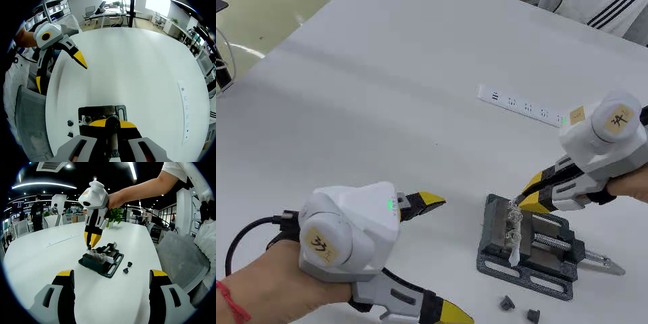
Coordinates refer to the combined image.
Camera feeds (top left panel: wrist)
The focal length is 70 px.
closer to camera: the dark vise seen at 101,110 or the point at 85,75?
dark vise seen at 101,110

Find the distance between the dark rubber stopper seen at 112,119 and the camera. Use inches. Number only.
4.5

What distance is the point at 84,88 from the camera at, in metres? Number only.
0.222

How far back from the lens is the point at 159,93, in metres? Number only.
0.203

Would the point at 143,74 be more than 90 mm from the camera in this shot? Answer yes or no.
yes

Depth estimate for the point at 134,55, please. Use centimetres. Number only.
27.0

